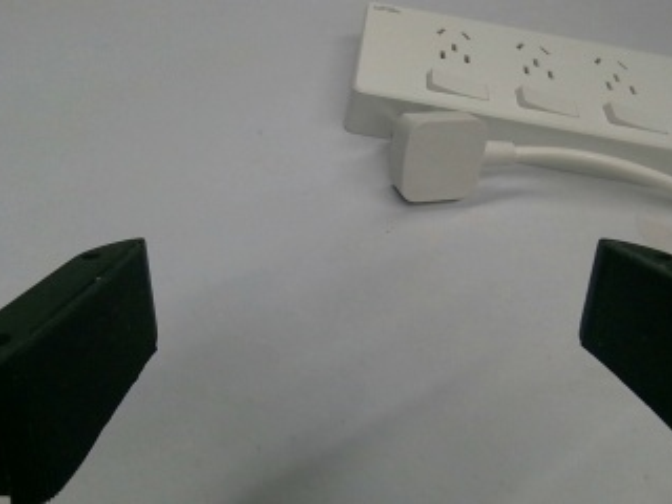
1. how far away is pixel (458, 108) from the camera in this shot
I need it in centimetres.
Maybe 20.7 centimetres.
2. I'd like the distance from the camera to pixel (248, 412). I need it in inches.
Estimated at 5.6 inches.
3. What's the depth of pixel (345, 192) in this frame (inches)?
Close to 7.9 inches.
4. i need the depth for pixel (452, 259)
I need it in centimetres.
About 18.6 centimetres from the camera.
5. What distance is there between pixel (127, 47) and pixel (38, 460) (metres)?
Around 0.240 metres.
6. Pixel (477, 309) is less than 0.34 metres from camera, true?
Yes
